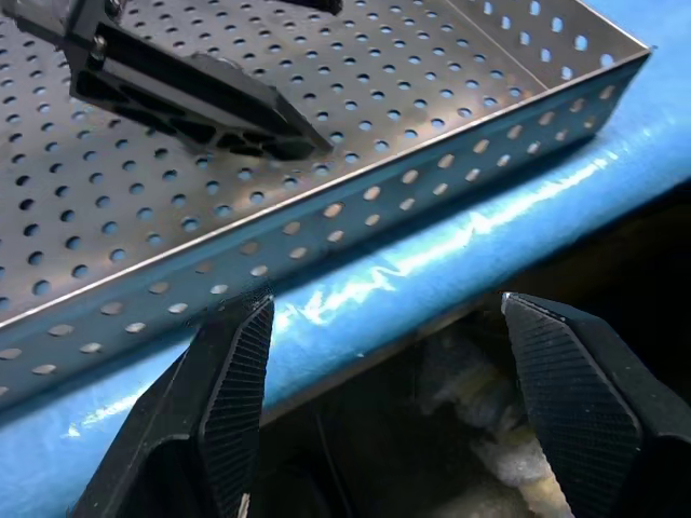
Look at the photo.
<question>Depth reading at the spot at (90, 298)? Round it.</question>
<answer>0.11 m.</answer>
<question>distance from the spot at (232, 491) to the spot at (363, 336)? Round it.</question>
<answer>0.09 m.</answer>
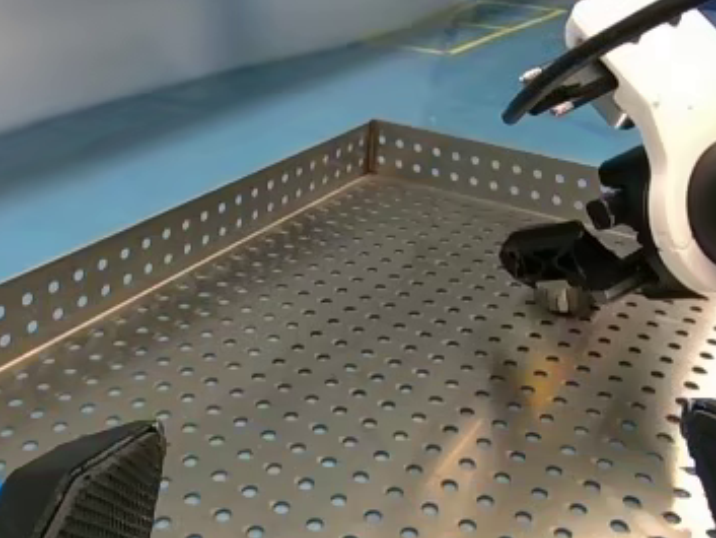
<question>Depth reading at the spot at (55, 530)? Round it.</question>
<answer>0.07 m.</answer>
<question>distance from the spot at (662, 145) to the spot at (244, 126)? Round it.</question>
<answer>0.47 m.</answer>
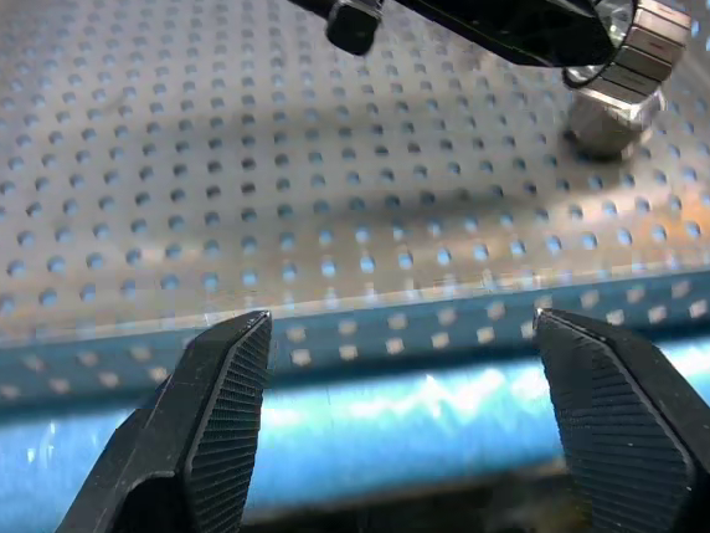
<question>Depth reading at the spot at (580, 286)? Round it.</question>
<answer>0.16 m.</answer>
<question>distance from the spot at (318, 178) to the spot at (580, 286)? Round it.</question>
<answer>0.11 m.</answer>
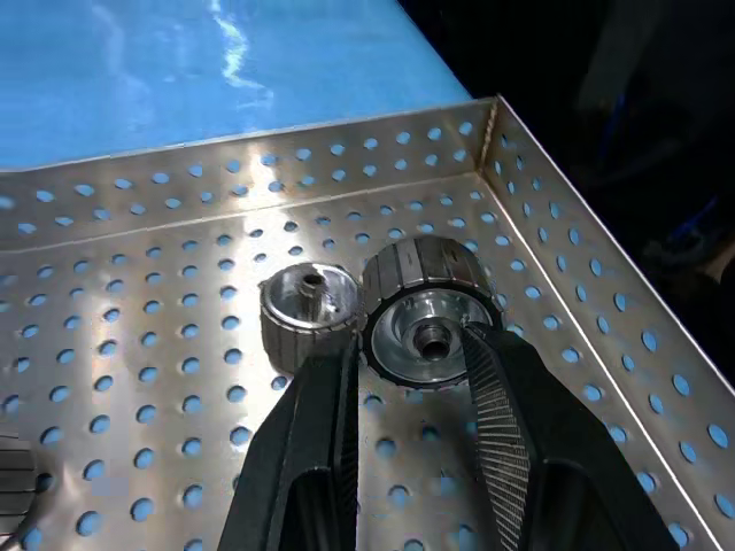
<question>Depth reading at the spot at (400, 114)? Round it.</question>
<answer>0.20 m.</answer>
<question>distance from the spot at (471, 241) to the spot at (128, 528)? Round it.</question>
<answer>0.16 m.</answer>
